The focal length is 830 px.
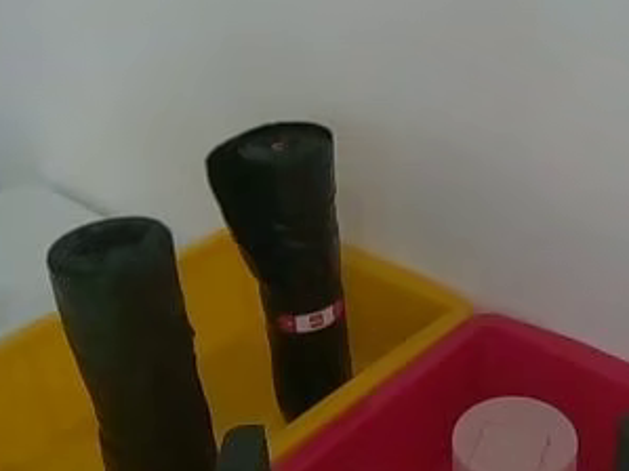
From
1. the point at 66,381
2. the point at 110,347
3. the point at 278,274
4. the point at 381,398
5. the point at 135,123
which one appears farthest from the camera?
the point at 135,123

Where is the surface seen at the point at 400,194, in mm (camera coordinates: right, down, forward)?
(47, -22, 446)

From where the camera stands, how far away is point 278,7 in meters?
0.459

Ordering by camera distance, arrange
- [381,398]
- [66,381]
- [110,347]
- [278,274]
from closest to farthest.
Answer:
[110,347], [381,398], [278,274], [66,381]

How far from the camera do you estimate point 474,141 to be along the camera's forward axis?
1.294 ft

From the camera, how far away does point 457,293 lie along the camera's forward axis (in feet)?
1.449

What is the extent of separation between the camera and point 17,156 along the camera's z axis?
82.0 cm

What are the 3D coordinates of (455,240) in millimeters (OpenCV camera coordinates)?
(74, 3, 430)

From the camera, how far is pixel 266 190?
377 mm

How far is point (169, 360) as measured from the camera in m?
0.341

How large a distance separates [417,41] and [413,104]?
0.108ft

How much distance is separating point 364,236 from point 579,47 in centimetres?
18.6

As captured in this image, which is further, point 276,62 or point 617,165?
point 276,62

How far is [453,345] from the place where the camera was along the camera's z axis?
398 millimetres

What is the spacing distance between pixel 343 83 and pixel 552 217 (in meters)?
0.137

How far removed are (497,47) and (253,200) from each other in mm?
129

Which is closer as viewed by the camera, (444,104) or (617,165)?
(617,165)

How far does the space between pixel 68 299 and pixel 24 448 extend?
183 mm

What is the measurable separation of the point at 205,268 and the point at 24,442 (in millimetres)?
140

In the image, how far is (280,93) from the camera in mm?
488

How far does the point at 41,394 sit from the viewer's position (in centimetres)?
46.3

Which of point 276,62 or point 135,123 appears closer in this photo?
point 276,62

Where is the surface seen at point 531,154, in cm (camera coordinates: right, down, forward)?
(9.9, -3.7, 37.2)
